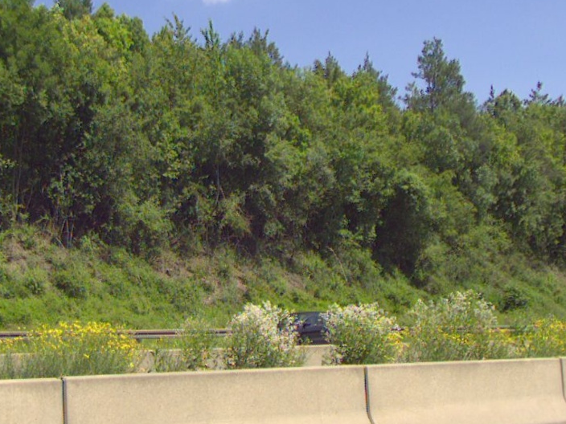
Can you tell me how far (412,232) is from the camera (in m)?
52.3

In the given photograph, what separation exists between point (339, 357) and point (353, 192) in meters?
40.8

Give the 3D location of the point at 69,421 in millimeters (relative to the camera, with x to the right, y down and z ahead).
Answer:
(-1745, 1657, 6232)

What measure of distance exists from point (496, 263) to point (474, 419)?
49.9 metres

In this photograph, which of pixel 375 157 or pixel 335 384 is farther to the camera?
pixel 375 157

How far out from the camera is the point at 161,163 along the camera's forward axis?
139 ft

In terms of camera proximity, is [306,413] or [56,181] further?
[56,181]

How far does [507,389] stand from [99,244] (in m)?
31.3

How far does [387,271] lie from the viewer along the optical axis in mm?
50767

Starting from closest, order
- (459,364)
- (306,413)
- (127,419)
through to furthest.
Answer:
(127,419) → (306,413) → (459,364)

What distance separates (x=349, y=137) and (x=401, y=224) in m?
7.51

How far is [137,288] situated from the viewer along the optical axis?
36914 mm

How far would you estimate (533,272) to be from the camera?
2341 inches

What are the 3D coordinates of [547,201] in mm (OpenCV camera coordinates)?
(18849, -481, 63123)

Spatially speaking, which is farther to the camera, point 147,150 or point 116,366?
point 147,150

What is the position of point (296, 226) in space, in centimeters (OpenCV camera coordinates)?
(68, 88, 5172)

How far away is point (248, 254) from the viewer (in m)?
45.1

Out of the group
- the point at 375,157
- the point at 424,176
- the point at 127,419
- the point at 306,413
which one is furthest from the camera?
the point at 424,176

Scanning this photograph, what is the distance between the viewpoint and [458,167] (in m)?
59.6

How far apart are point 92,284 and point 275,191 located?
13.6 m

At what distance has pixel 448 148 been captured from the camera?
193ft

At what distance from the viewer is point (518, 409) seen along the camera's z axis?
10.1 m

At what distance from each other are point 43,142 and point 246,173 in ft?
40.3
